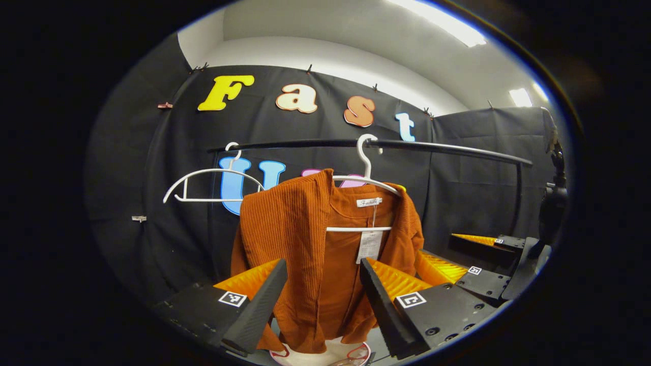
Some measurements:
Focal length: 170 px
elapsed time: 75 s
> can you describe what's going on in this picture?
a ribbed rust-orange garment is on a white hanger hooked over a dark rail, with black and yellow gripper fingers close to it. behind it is a dark cloth backdrop with big colourful letters on it. the view is round and distorted, like it was taken through a fisheye lens.
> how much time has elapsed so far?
75 seconds have elapsed.
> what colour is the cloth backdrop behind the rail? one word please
black
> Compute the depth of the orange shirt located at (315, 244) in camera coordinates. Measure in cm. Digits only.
20.4
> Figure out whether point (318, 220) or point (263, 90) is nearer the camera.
point (318, 220)
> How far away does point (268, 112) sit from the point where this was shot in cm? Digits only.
77.8
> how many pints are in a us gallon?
8 pints
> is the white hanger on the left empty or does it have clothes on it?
it's empty
